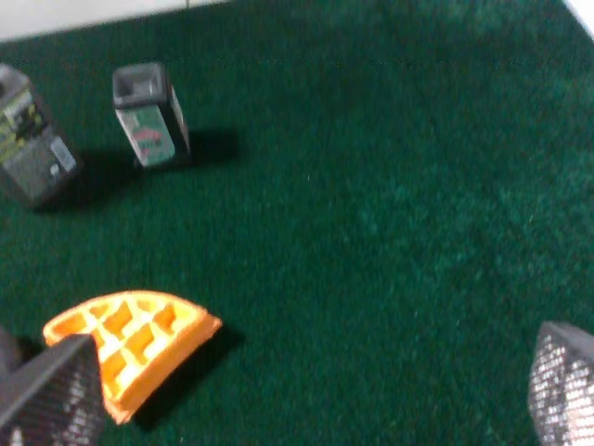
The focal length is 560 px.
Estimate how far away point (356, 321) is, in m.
0.391
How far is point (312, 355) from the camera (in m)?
0.380
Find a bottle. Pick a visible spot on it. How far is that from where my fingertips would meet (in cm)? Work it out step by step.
Where the fingertips would meet: at (316, 369), depth: about 12.0 cm
Bottle: at (147, 107), depth: about 43.0 cm
Forward = object depth - fingertip depth = 43.0 - 12.0 = 31.0 cm
Right of the fingertips: about -11.8 cm
Down from the fingertips: about -12.1 cm
Straight-line distance = sqrt(forward^2 + right^2 + down^2) = sqrt(31.0^2 + (-11.8)^2 + (-12.1)^2) = 35.3 cm
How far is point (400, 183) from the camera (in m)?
0.455
